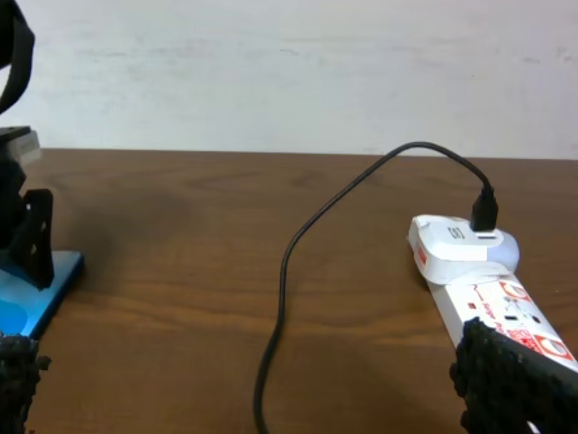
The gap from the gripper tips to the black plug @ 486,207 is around 30 centimeters.
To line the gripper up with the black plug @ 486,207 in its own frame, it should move 19 centimeters right and 6 centimeters down.
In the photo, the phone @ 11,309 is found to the left of the gripper.
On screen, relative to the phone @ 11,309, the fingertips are lower.
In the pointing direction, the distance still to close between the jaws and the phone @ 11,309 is 20 centimeters.
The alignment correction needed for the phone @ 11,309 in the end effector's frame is 18 centimeters left and 14 centimeters down.
